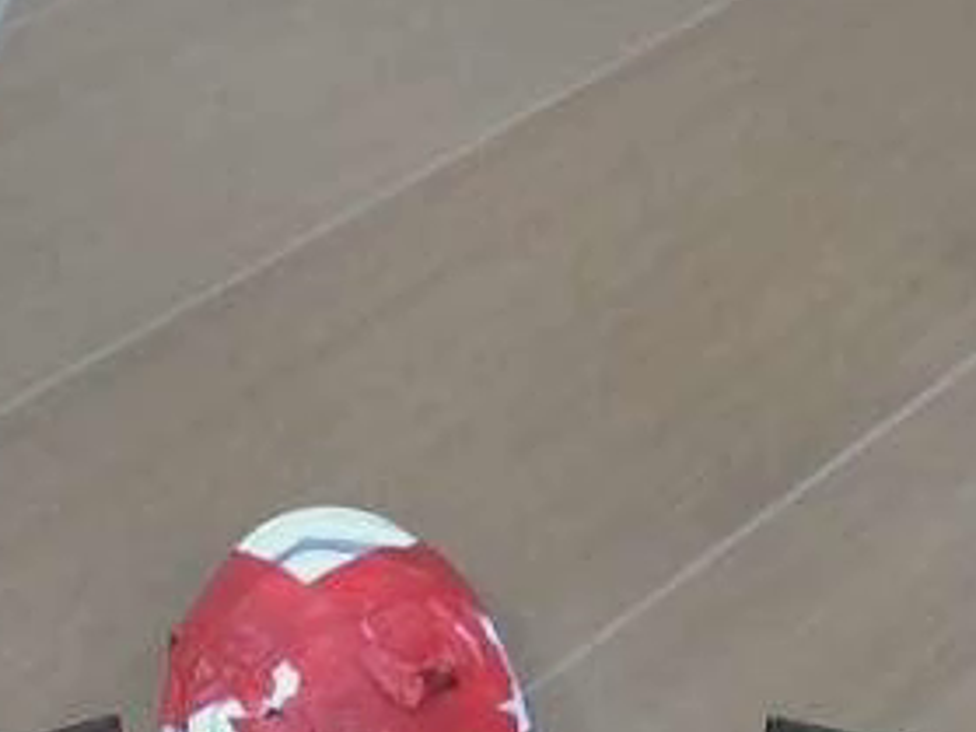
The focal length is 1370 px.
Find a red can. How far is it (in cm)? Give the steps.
Location: (344, 684)
Edge pixels: (162, 686), (522, 686)
Span in pixels = 522 - 162 = 360 px
Physical span: about 7.0 cm
Depth = focal length * physical span / span in pixels = 1370 * 7.0 / 360 = 26.6 cm
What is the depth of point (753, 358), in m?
0.34
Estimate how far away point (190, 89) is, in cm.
42.1
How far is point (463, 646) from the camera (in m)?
0.26
